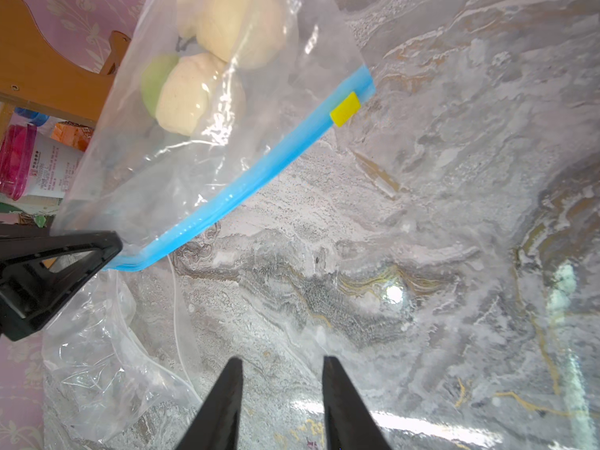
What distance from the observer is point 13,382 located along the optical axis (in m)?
0.569

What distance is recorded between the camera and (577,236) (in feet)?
0.552

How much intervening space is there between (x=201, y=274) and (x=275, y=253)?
113 millimetres

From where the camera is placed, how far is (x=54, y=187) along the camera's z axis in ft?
1.142

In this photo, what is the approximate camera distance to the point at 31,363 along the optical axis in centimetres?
60.0

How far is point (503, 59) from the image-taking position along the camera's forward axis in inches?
7.33

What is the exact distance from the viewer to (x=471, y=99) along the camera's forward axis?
195 mm

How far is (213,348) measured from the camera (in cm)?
30.9

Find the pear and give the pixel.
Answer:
(187, 98)

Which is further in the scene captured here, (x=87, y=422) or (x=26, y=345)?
(x=26, y=345)

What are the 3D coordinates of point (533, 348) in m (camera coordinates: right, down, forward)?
(0.141, 0.070, 0.177)

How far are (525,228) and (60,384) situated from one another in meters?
0.780

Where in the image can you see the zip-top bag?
(187, 159)

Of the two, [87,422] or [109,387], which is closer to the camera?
[109,387]

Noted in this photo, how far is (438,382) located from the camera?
0.656ft

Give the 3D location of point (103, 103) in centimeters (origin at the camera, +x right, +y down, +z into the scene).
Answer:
(-23.9, -13.8, 30.5)

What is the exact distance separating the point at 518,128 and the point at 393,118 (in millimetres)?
78

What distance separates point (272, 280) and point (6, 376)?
0.749 meters

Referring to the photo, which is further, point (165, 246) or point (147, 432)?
point (147, 432)
